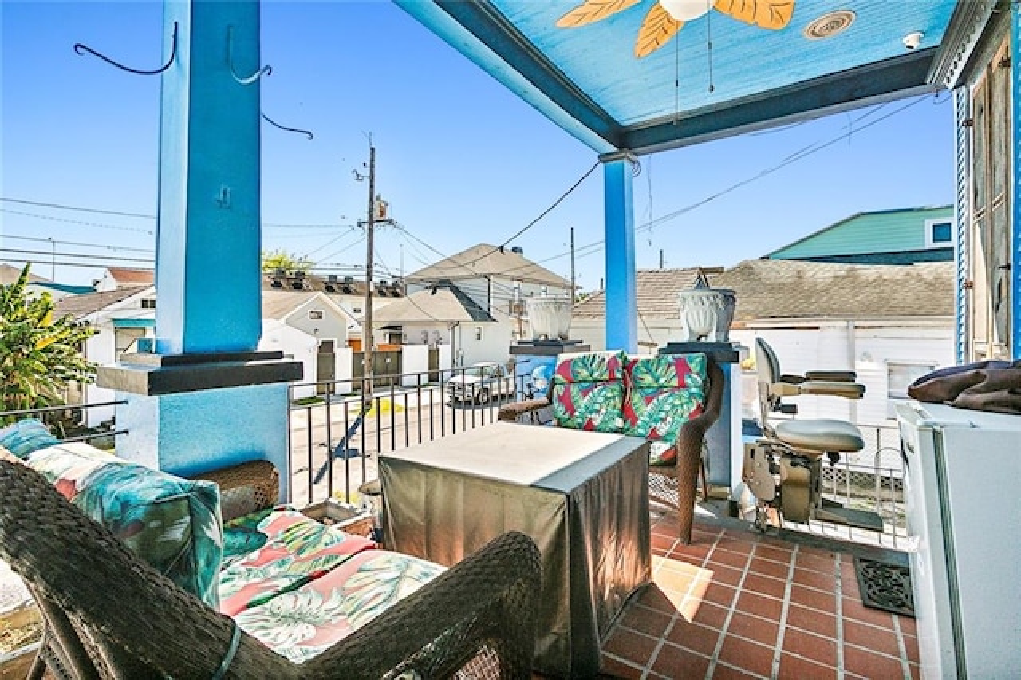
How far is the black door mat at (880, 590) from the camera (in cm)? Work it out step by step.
Edges: (858, 587), (911, 587)
Actual span ≈ 24.6 cm
Span in the image = 911 − 858 = 53 px
Focal length ≈ 480 px
Distance from the camera = focal length × actual span ÷ span in the image = 480 × 24.6 ÷ 53 = 222.8 cm
